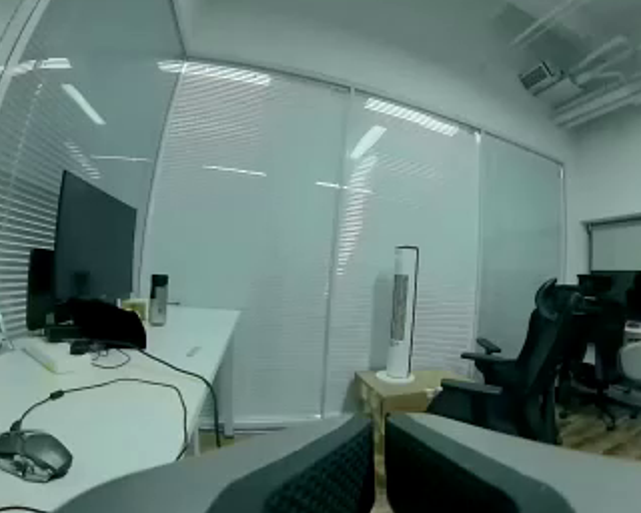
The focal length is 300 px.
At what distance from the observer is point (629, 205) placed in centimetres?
211.0

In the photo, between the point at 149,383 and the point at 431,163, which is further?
the point at 431,163

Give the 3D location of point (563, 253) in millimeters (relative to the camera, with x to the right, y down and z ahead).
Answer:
(2494, -53, 2514)

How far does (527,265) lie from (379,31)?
2.440 metres

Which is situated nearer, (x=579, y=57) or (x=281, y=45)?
(x=281, y=45)

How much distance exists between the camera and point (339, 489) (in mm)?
75

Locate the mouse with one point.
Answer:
[31, 453]

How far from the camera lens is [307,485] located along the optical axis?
0.214ft

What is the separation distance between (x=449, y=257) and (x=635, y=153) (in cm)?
253.1

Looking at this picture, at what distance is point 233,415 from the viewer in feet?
5.718

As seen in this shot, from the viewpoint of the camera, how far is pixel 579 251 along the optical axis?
8.525 feet

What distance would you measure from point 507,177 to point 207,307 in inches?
103.71

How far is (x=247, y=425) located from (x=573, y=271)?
133.30 inches

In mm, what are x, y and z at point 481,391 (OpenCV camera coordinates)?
(589, 511, 963)

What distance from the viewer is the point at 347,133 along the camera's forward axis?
6.702 feet

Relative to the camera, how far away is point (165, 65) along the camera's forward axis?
1.578 metres

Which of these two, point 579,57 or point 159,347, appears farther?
point 579,57

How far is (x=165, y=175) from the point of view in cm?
178.7
